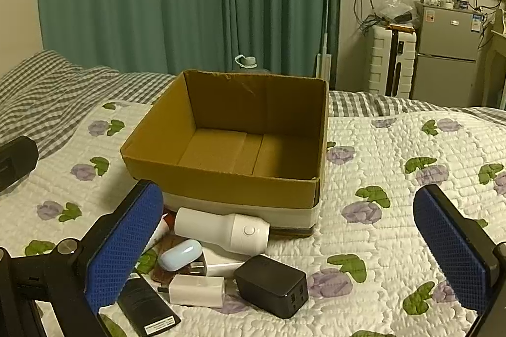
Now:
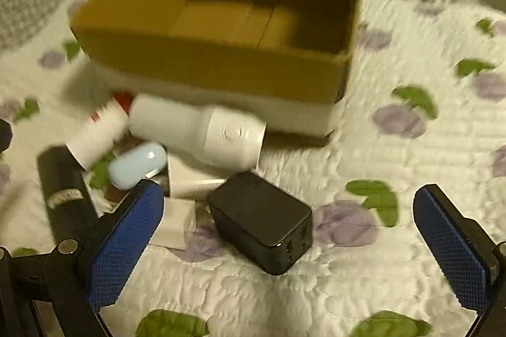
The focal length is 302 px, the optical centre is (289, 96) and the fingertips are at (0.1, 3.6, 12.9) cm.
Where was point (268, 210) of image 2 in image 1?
[276, 275]
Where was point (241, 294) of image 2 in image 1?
[265, 329]
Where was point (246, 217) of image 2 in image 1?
[262, 281]
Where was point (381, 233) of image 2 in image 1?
[354, 287]
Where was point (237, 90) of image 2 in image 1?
[246, 204]
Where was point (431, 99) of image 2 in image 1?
[385, 194]
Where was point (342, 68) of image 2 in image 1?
[316, 185]
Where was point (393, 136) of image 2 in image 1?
[358, 223]
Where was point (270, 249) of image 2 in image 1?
[280, 298]
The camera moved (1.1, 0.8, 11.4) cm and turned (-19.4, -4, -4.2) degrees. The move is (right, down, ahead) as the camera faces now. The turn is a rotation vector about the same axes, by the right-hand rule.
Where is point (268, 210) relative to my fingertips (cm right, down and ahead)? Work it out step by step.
Same point in image 1: (276, 275)
Lens distortion: too large to triangulate
Estimated depth ≈ 17.3 cm
Right of the camera ≈ -1.3 cm
Down from the camera ≈ 6.9 cm
From the fingertips = (right, down, depth) − fingertips = (-1.3, 6.9, 17.3) − (0.1, 3.6, 12.9) = (-1.4, 3.3, 4.4) cm
If I closed now, would that point be between the fingertips? no
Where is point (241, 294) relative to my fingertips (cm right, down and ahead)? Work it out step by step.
Same point in image 1: (265, 329)
Lens distortion: too large to triangulate
Estimated depth ≈ 14.4 cm
Right of the camera ≈ -2.8 cm
Down from the camera ≈ 11.4 cm
From the fingertips = (right, down, depth) − fingertips = (-2.8, 11.4, 14.4) − (0.1, 3.6, 12.9) = (-2.9, 7.8, 1.5) cm
If I closed now, would that point be between the fingertips? no
